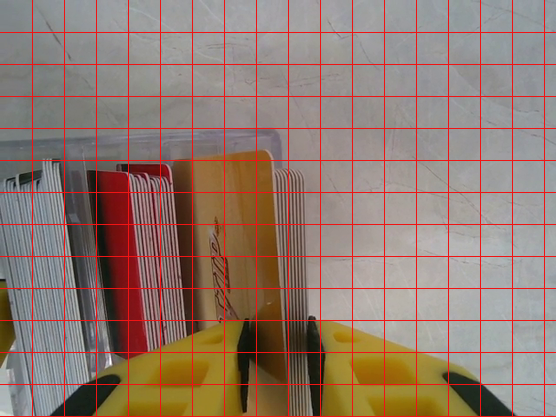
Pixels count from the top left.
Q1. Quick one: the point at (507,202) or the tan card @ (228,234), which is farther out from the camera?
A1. The point at (507,202).

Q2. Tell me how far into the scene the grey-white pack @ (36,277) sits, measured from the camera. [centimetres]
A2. Around 10.4 cm.

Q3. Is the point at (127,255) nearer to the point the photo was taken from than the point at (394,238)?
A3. Yes.

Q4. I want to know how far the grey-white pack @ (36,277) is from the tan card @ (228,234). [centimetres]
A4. Around 6.3 cm.

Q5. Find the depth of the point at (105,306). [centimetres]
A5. Around 11.3 cm.

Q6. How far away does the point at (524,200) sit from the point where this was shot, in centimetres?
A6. Around 17.3 cm.

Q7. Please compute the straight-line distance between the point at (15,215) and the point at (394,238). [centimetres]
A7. Around 15.6 cm.

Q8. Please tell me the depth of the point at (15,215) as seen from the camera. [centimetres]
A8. Around 10.1 cm.

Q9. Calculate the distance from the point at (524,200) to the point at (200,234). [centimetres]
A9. Around 16.6 cm.

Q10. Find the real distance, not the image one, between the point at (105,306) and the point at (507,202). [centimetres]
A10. Around 18.9 cm.

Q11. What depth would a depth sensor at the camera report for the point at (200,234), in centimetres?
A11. Around 10.4 cm.

